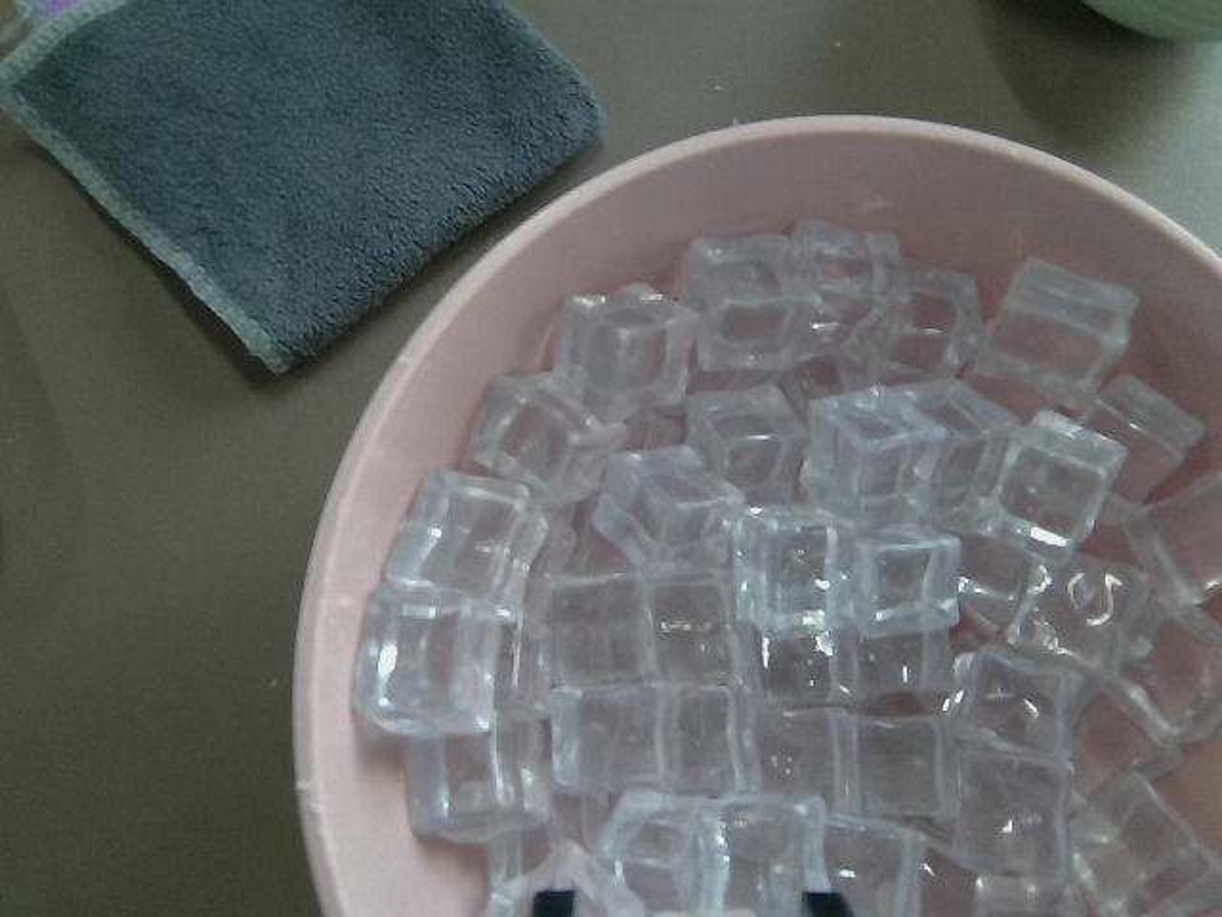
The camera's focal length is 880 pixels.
Could you tell me whether the ice @ 625,342 would fit into a gap 6cm wide?
1. Yes 2. No
Answer:
1. Yes
